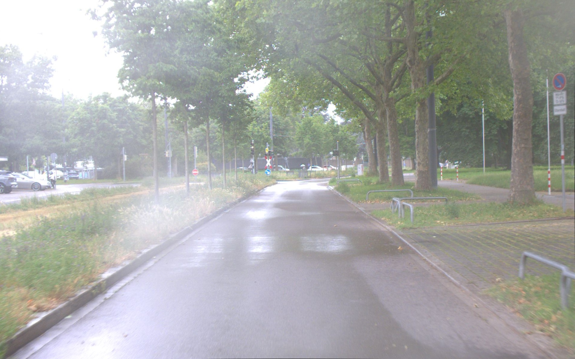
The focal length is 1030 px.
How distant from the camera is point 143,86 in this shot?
2295 centimetres

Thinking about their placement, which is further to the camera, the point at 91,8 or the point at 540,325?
the point at 91,8

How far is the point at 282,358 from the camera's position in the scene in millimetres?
8120

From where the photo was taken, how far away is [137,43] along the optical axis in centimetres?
2409

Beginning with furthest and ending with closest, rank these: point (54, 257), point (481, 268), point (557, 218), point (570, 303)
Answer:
point (557, 218) > point (481, 268) > point (54, 257) > point (570, 303)

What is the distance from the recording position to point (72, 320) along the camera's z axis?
9.90 m

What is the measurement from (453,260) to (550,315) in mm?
5905

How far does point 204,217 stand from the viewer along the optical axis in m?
24.7

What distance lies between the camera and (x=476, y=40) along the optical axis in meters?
30.0

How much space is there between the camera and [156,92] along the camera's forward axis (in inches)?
904

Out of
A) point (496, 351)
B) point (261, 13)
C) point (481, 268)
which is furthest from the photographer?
point (261, 13)

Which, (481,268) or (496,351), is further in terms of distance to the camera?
(481,268)

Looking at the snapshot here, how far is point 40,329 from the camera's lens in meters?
8.87

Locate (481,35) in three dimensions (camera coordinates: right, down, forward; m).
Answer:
(6.44, -4.58, 33.70)

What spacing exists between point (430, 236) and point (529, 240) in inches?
82.7

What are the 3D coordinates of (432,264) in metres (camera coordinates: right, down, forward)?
(2.20, 1.31, 15.40)

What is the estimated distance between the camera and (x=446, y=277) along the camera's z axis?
1360 cm

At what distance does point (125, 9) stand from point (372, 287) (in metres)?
13.6

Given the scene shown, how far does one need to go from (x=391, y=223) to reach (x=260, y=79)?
23501 mm

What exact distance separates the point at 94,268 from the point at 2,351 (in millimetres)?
4601

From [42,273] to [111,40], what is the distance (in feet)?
48.3

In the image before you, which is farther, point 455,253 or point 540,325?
point 455,253

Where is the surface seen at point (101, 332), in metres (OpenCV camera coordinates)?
(-1.65, 1.40, 9.19)
